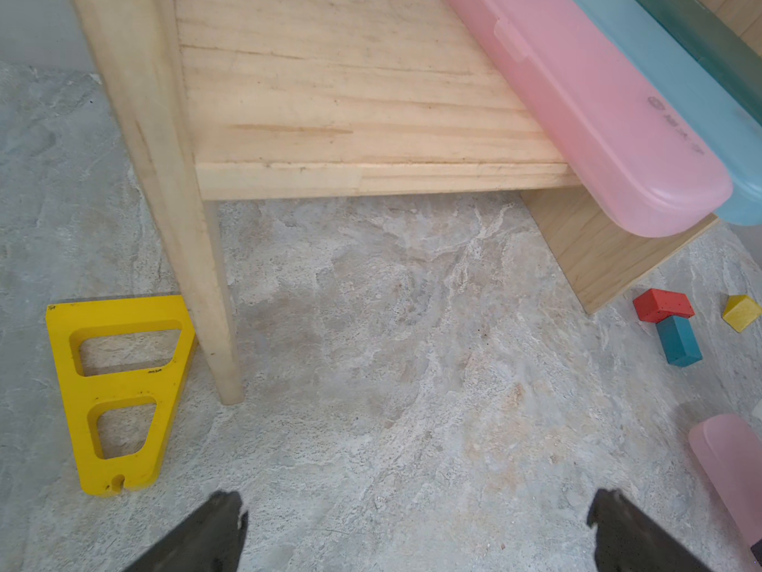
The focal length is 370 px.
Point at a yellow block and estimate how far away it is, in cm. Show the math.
Pixel: (79, 321)
Endpoints: (114, 299), (152, 482)
Size in the image = sqrt((152 - 114)**2 + (482 - 299)**2) = 187 px
Actual size ~ 12.5 cm
Depth = focal length * actual size / size in the image = 370 * 12.5 / 187 = 24.7 cm
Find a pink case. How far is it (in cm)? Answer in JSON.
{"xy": [647, 168], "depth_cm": 15.6}
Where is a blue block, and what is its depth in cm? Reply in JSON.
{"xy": [673, 328], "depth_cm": 44.9}
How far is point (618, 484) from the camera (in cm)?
34.5
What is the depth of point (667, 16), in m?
0.269
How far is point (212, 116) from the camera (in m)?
0.121
